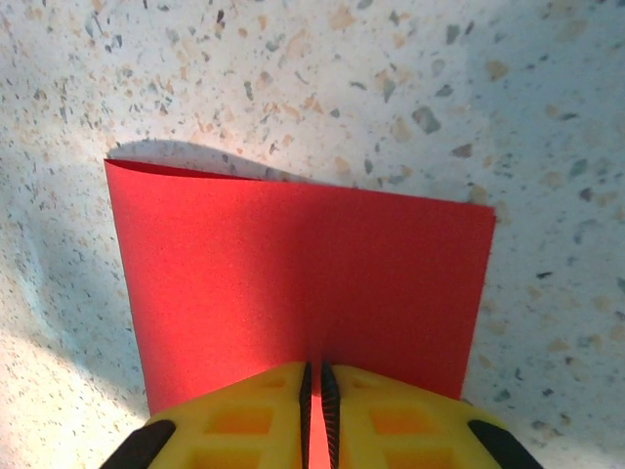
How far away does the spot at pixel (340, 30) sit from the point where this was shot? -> 0.064 meters
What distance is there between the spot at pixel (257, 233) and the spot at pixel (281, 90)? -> 0.030 meters
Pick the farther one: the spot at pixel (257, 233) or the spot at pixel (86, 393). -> The spot at pixel (86, 393)
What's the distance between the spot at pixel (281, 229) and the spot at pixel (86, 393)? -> 0.144 meters
